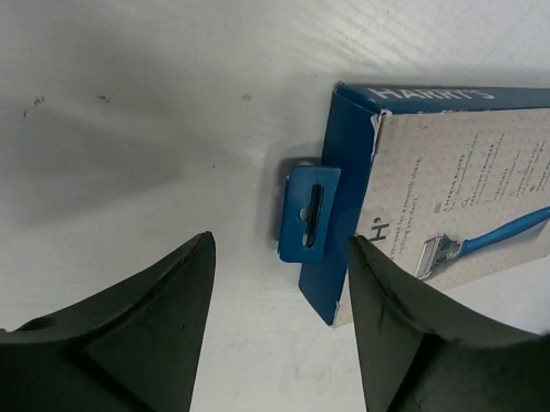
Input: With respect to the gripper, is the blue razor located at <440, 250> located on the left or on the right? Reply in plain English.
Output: Relative to my fingers, the blue razor located at <440, 250> is on my right.
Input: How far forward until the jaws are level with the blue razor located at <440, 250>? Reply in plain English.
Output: For the fingertips to be even with the blue razor located at <440, 250>, the arm must advance 42 millimeters.
